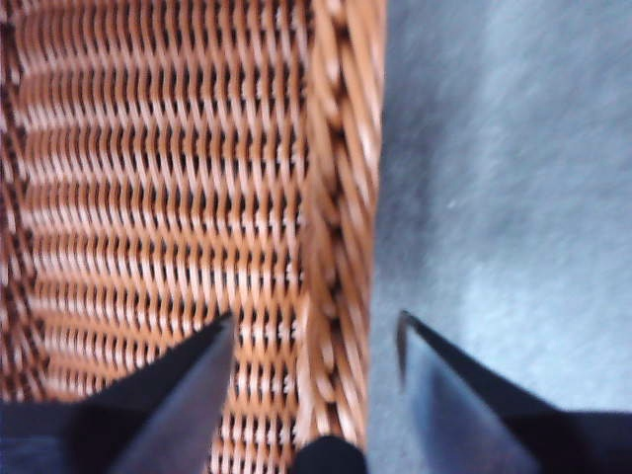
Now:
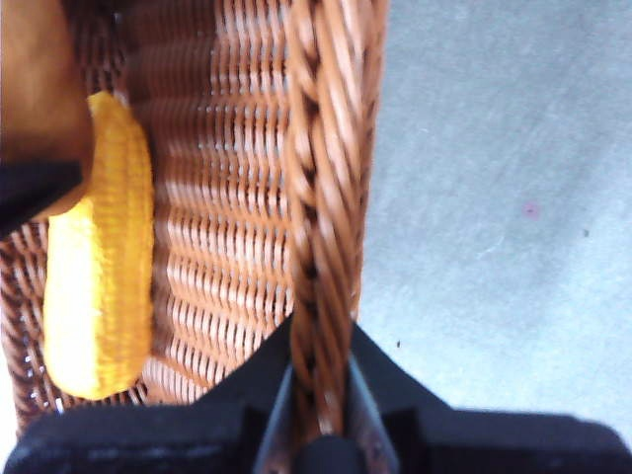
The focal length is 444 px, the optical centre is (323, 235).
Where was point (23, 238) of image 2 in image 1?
out of view
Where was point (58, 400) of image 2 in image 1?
out of view
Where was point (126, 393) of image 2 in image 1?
out of view
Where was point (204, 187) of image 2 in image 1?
out of view
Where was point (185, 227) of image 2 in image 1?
out of view
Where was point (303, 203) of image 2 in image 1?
moved
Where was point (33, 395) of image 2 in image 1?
out of view
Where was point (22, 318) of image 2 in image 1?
out of view
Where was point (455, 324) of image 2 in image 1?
out of view
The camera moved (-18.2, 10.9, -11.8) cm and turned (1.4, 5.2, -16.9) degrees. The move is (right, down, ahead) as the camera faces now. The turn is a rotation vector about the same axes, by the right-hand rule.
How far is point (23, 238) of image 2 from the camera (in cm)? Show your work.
Match in image 1: out of view, so can't triangulate
Estimated depth: about 21.9 cm
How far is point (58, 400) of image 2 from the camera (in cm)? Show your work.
Match in image 1: out of view, so can't triangulate
Estimated depth: about 22.8 cm
